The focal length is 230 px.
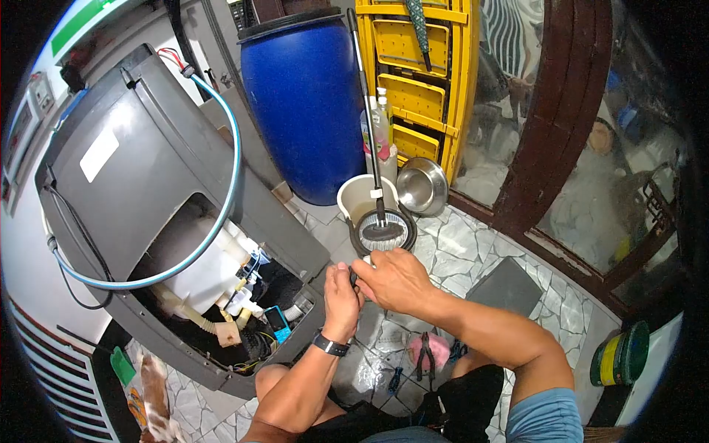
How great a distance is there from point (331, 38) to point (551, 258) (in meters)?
1.420

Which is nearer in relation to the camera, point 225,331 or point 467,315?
point 467,315

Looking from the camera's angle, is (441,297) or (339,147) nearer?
(441,297)

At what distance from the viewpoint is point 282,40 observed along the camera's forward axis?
0.562 meters

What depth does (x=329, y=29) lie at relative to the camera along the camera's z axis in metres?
0.596

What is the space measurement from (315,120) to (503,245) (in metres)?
1.049

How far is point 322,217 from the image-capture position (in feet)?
3.999

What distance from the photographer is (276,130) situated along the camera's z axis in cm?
83.3

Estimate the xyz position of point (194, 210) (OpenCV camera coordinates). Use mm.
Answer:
(-369, -19, 453)

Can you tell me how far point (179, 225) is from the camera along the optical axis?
43.4 centimetres

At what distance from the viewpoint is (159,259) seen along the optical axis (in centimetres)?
39.6

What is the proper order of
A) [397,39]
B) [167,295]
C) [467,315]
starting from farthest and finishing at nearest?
[397,39], [167,295], [467,315]

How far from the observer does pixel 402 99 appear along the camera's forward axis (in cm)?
87.3

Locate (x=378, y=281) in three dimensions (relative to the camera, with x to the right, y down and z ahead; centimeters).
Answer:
(4.6, 9.6, 33.4)

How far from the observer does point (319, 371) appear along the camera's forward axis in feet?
1.006

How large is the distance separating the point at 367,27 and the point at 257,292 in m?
1.061

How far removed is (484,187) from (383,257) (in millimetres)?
1046

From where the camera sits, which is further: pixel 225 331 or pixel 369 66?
pixel 369 66

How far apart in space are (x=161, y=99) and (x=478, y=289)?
125.0 cm

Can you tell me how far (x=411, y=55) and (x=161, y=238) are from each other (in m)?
1.000

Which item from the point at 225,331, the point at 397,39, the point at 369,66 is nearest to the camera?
the point at 225,331

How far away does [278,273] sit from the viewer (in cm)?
90.0

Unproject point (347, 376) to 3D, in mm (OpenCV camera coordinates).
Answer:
(-3, 615, 726)
